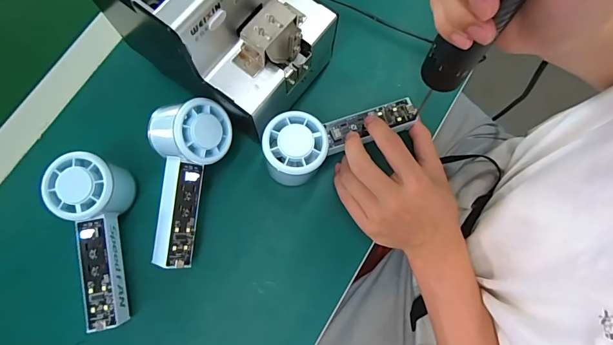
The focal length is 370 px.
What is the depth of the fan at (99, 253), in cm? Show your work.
Endpoints: (72, 151), (128, 320)
Actual size ≈ 16.4 cm
Size in pixels = sqrt((128 - 72)^2 + (320 - 151)^2) = 178 px
Distance = focal length * actual size / size in pixels = 370 * 16.4 / 178 = 34.1 cm
